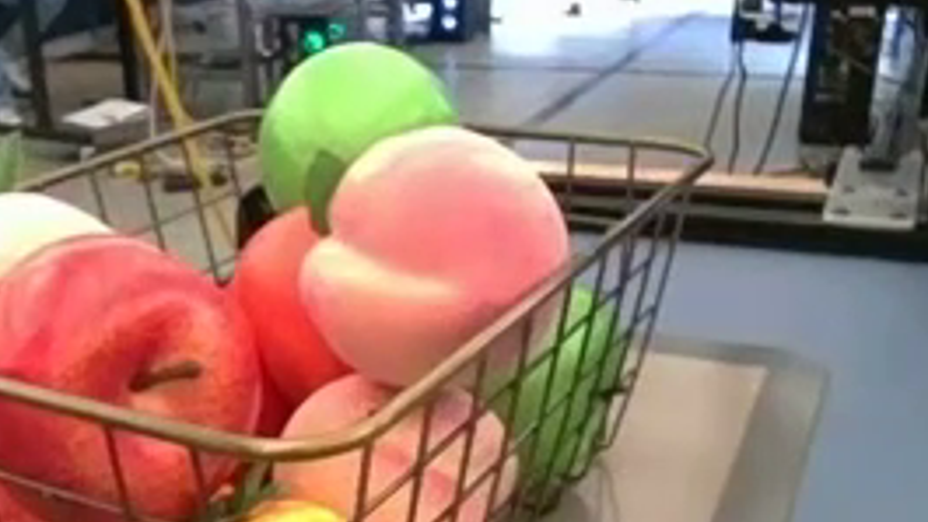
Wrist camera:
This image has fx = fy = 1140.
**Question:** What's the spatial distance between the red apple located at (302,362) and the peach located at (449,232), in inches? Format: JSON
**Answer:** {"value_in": 2.9}

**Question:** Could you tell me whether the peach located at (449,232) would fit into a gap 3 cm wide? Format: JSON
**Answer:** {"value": false}

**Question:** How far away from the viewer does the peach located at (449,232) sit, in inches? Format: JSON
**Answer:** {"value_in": 12.3}

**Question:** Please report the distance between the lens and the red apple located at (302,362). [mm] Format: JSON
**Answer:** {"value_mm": 364}

